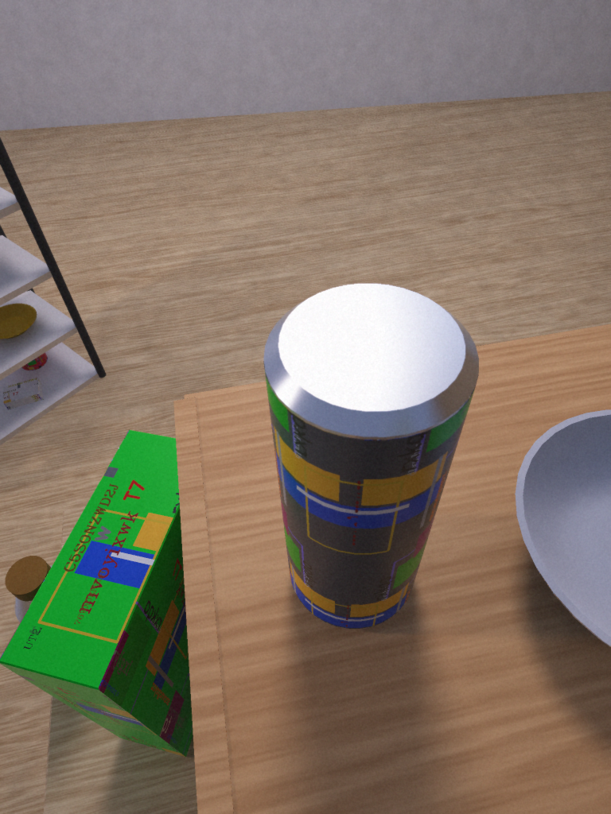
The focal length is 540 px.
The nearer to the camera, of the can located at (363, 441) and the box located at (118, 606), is the can.
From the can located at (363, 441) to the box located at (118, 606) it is 23.7 cm.
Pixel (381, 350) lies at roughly 12.9 cm from the camera.
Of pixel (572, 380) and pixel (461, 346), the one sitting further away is pixel (572, 380).
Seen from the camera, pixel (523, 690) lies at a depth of 20.2 cm.
